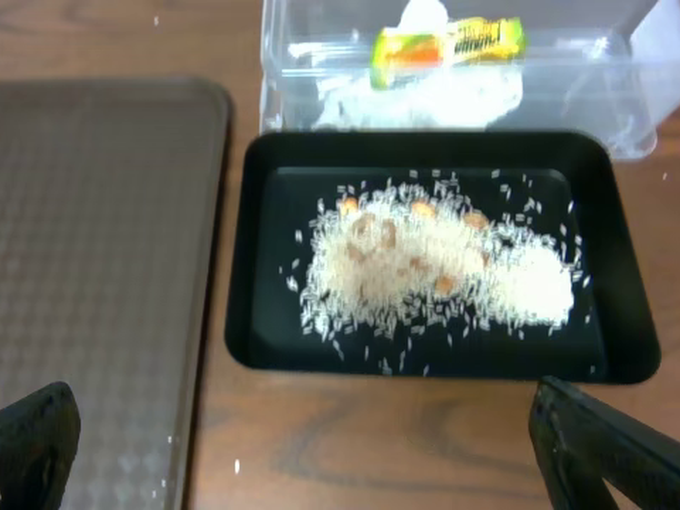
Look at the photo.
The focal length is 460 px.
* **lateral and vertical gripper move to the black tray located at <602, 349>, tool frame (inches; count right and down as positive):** (8.3, 4.7)
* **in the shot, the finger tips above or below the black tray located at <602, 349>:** below
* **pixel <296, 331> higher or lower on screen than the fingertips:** higher
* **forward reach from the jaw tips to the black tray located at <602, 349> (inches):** 7.4
